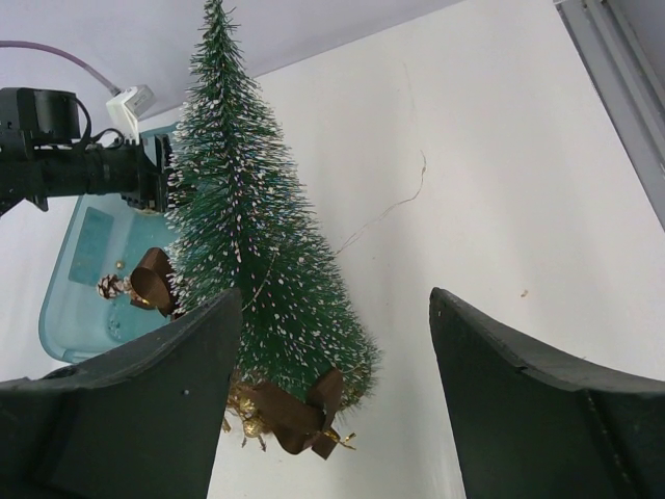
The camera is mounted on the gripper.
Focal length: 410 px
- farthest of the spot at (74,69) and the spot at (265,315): the spot at (74,69)
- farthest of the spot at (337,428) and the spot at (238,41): the spot at (238,41)
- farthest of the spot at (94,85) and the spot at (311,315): the spot at (94,85)
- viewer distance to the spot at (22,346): 69cm
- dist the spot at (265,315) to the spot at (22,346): 70cm
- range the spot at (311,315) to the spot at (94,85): 78cm
